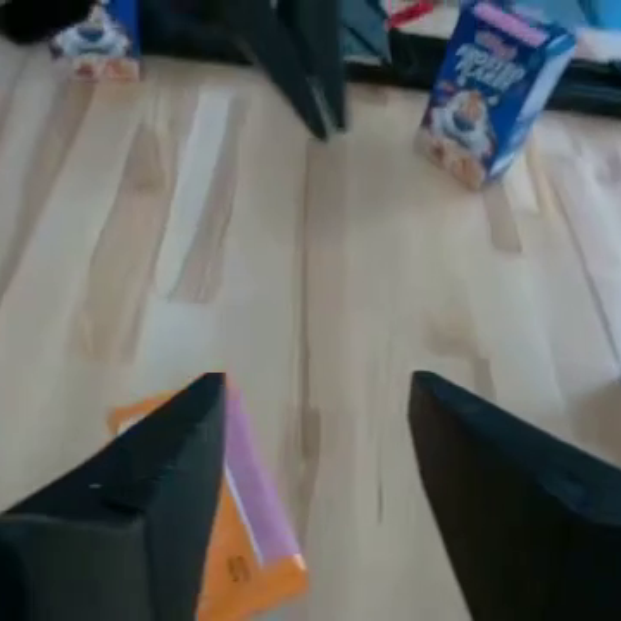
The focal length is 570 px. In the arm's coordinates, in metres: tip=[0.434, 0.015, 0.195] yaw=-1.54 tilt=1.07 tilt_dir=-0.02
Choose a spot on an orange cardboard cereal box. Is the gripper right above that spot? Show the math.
Orange cardboard cereal box: pixel (256, 571)
Spot straight below the gripper: (286, 533)
Gap right in the image ≈ -0.008 m
Gap up in the image ≈ -0.011 m
Image right, in the arm's axes = (cos(yaw), sin(yaw)) = (cos(-1.54), sin(-1.54)) = (0.031, -1.000)
Image up, in the arm's axes = (-sin(yaw), cos(yaw)) = (1.000, 0.031)
Move = gap right × image right + gap up × image up = -0.008 × (0.031, -1.000) + (-0.011) × (1.000, 0.031) = (-0.011, 0.008) m
Goal = tip + move = (0.434, 0.015) + (-0.011, 0.008) = (0.423, 0.023) m
Distance to move = √((-0.011)² + 0.008²) = 0.014 m
Lined up (within 0.02 m)? 0.014 < 0.02, so yes
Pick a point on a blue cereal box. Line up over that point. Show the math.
Blue cereal box: pixel (95, 45)
Spot straight below the gripper: (286, 533)
Gap right in the image ≈ -0.146 m
Gap up in the image ≈ 0.404 m
Image right, in the arm's axes = (cos(yaw), sin(yaw)) = (cos(-1.54), sin(-1.54)) = (0.031, -1.000)
Image up, in the arm's axes = (-sin(yaw), cos(yaw)) = (1.000, 0.031)
Move = gap right × image right + gap up × image up = -0.146 × (0.031, -1.000) + 0.404 × (1.000, 0.031) = (0.399, 0.159) m
Goal = tip + move = (0.434, 0.015) + (0.399, 0.159) = (0.833, 0.174) m
Distance to move = √(0.399² + 0.159²) = 0.430 m
Already lined up (within 0.02 m)? 0.430 ≥ 0.02, so no
